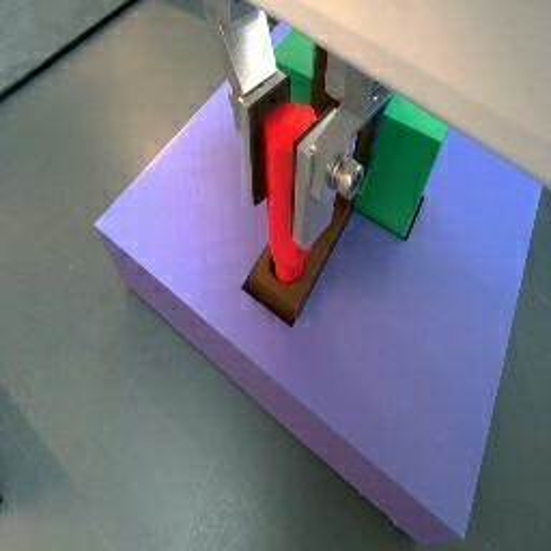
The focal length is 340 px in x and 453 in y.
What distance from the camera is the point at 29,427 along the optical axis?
0.210m

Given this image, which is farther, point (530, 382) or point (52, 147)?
point (52, 147)

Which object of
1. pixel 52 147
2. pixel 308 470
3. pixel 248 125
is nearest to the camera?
pixel 248 125

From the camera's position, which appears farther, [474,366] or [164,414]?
[164,414]

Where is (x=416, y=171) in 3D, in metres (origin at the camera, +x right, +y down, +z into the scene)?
(0.076, -0.040, 0.173)

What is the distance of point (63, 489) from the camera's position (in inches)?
7.68

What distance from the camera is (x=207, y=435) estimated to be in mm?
207

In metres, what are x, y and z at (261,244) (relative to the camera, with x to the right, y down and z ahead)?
(-0.005, -0.014, 0.201)

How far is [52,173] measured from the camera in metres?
0.303

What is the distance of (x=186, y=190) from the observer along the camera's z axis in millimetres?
220

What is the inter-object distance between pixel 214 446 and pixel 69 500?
8.5 centimetres

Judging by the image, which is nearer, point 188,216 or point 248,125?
point 248,125

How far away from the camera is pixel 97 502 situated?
19.2cm

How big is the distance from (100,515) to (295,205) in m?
0.172

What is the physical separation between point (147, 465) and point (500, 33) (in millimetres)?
217

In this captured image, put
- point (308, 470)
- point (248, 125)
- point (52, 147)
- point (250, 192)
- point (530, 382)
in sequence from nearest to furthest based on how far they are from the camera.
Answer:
point (248, 125), point (250, 192), point (308, 470), point (530, 382), point (52, 147)

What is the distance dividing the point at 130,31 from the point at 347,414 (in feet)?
1.366

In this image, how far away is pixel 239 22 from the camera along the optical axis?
12.4 centimetres

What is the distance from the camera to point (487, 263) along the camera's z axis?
19.5 cm

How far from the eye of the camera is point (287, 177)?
136 millimetres

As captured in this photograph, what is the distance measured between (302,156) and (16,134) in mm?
339

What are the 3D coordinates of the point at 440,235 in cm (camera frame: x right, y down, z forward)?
(10.4, -1.8, 20.4)

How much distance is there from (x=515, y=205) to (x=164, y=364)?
24.2 cm
